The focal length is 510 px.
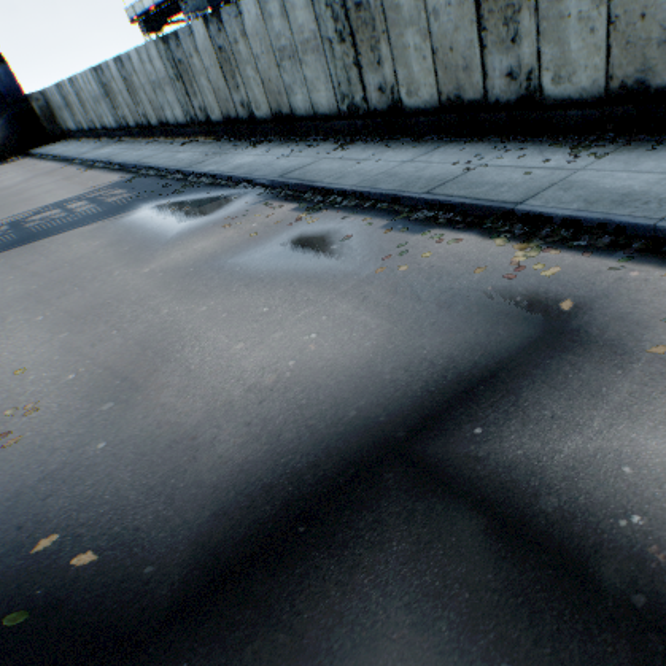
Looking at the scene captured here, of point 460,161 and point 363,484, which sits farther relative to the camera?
point 460,161

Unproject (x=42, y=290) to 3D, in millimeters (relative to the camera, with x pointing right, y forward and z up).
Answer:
(-4986, 9718, 673)

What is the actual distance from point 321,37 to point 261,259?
7693 mm

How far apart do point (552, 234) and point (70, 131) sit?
44.4m

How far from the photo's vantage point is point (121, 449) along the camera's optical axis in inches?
182

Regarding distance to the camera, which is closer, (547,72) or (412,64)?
(547,72)

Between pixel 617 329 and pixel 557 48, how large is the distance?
621 centimetres

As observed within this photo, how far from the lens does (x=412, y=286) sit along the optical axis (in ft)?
19.0

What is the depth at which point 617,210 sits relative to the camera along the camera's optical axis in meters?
5.56

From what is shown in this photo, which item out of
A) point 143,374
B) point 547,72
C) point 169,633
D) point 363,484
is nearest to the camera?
point 169,633

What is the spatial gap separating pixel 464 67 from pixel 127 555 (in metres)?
9.84

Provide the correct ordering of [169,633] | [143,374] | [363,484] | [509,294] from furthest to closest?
[143,374] > [509,294] > [363,484] > [169,633]

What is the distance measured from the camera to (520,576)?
2458 millimetres

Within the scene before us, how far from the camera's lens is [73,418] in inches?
210

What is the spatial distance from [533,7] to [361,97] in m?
5.11

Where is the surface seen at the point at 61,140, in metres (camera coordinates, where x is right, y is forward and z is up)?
(-21.03, 45.19, 14.81)

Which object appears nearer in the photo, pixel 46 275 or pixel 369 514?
pixel 369 514

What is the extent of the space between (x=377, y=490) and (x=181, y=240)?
7.97 metres

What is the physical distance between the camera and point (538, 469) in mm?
3026

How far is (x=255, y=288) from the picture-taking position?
7064mm

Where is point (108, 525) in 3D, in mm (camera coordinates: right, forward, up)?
(-1607, 3797, -1415)

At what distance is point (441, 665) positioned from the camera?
87.0 inches

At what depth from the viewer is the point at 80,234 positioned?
42.6 feet
